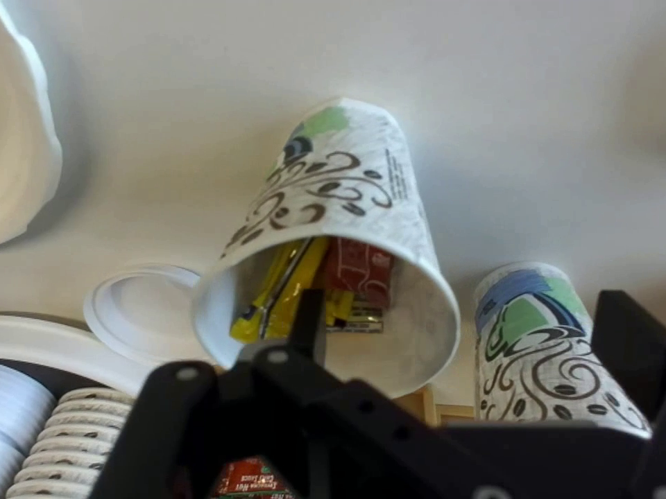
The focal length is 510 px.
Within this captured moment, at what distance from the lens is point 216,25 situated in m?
0.218

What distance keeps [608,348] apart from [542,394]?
6.8cm

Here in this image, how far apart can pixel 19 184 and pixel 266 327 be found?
167 mm

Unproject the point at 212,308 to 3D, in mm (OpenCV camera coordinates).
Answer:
(-41, 20, 178)

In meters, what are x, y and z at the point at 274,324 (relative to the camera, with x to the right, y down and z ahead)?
(-0.022, 0.029, 0.196)

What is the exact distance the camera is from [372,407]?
91mm

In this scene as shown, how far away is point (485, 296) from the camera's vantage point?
28.4 cm

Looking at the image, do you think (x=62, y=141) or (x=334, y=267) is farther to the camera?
(x=62, y=141)

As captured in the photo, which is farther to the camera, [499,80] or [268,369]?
[499,80]

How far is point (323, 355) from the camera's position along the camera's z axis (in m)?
0.150

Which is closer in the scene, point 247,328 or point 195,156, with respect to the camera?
point 247,328

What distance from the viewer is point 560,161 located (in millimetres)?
243

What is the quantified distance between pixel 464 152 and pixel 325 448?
0.605ft

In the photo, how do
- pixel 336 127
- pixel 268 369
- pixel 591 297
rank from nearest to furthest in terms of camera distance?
1. pixel 268 369
2. pixel 336 127
3. pixel 591 297

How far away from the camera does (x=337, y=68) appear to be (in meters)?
0.224

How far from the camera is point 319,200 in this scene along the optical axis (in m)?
0.155

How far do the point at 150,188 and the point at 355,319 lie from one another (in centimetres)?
14.1

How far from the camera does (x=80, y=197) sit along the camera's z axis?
0.287 metres

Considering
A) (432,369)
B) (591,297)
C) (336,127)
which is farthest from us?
(591,297)

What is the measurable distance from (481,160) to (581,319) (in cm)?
9.3

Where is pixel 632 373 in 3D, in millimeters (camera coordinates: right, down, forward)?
(82, 34, 135)

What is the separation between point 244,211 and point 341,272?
100 millimetres

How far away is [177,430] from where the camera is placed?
0.093 metres
